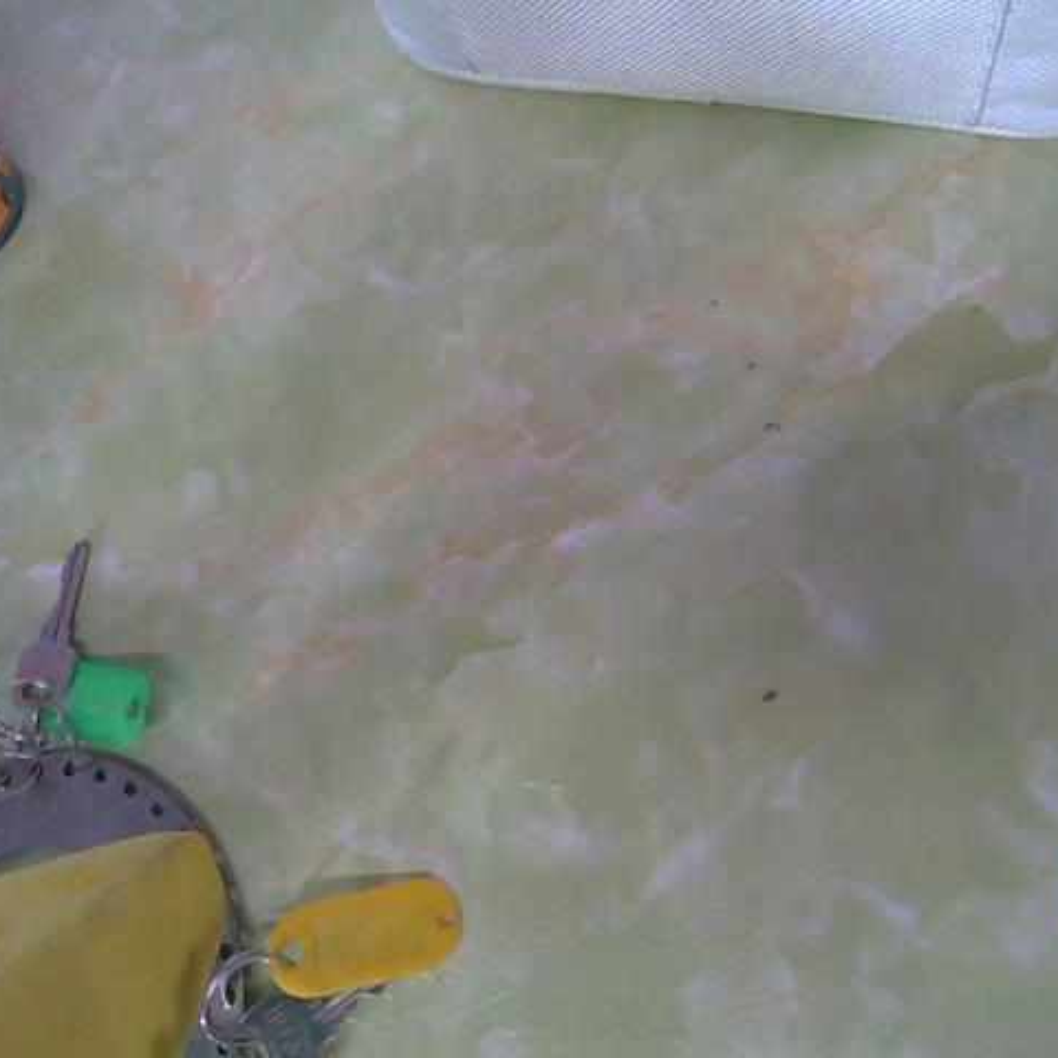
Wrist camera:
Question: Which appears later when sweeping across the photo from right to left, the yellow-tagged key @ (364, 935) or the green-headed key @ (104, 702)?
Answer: the green-headed key

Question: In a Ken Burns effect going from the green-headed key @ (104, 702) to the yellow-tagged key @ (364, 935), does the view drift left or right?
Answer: right

